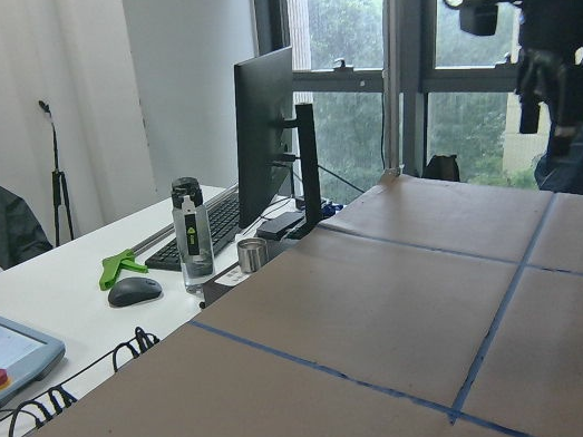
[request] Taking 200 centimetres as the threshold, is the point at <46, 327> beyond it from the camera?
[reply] No
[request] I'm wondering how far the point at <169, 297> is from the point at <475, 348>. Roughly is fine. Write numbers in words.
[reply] Fifty-four centimetres
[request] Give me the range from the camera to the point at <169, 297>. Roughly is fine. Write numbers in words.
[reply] Ninety-two centimetres
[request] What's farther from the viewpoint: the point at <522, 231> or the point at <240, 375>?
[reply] The point at <522, 231>
